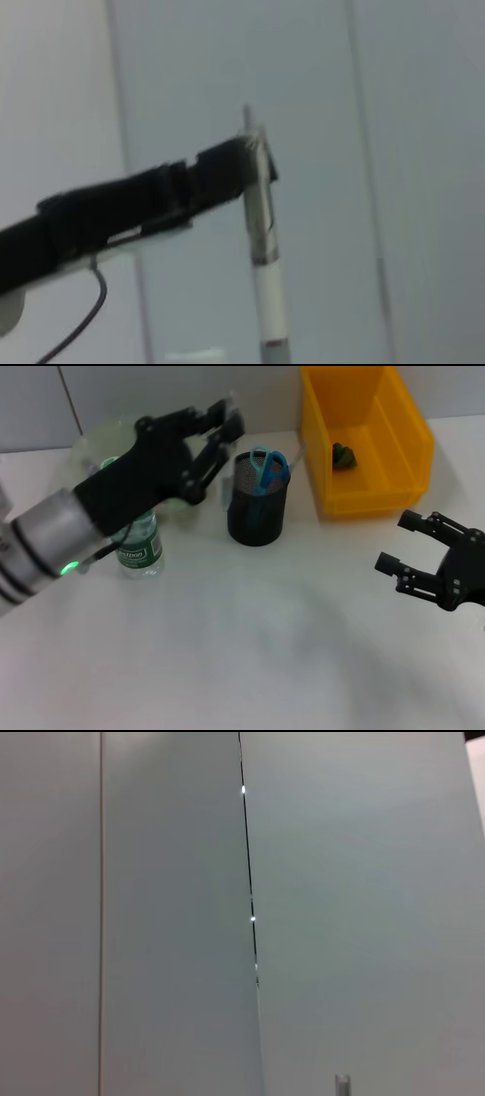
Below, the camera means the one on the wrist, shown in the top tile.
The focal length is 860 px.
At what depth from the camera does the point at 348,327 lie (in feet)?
2.395

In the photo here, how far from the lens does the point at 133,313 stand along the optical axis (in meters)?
1.008

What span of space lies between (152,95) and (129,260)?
0.638 feet

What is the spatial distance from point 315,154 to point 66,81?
1.187 feet

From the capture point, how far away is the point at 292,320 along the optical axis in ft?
2.591

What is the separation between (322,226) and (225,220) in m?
0.148

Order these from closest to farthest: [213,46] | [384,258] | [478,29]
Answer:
1. [478,29]
2. [384,258]
3. [213,46]

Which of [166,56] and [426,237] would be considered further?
[166,56]

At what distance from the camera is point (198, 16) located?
881mm

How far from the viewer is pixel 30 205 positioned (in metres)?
0.945

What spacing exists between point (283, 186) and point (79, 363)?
0.341m

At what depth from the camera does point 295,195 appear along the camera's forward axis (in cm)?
77.5

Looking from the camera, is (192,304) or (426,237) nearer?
(426,237)

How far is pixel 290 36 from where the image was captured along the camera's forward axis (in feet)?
2.517

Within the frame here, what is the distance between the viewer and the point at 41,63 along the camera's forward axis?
0.967 metres

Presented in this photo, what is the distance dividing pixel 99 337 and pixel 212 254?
0.186m

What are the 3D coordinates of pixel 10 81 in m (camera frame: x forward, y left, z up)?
(0.945, 0.249, 0.109)

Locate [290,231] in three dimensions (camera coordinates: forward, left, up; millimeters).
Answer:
(785, -44, -45)

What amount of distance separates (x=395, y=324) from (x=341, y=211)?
0.347 feet

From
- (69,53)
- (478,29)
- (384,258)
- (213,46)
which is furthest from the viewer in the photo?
(69,53)

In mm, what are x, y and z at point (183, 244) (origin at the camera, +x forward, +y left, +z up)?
(935, 63, -67)

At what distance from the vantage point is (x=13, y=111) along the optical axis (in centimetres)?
94.3
